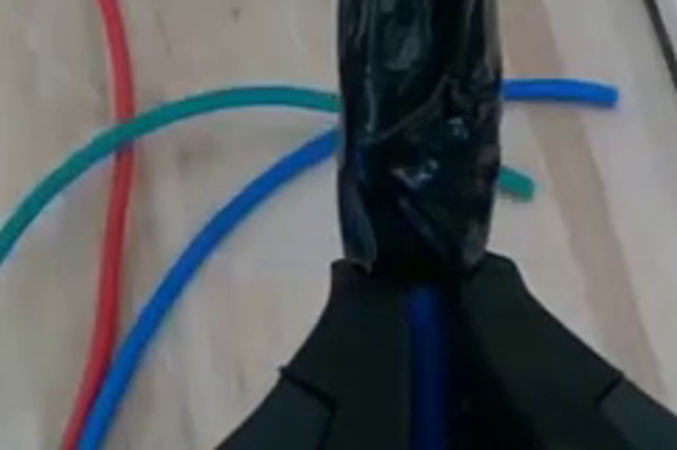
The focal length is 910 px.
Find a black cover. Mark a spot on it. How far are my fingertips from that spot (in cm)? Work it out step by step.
Where the fingertips would meet: at (438, 306), depth ≈ 10.9 cm
Black cover: at (419, 4), depth ≈ 9.9 cm
Ahead = object depth − fingertip depth = 9.9 − 10.9 = -1.0 cm
Right of the fingertips ≈ -0.3 cm
Down from the fingertips ≈ -3.4 cm
Distance = √(ahead² + right² + down²) = √((-1.0)² + (-0.3)² + (-3.4)²) = 3.6 cm
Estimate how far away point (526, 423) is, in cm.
7.1
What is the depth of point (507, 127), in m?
0.23
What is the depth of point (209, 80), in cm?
23.8
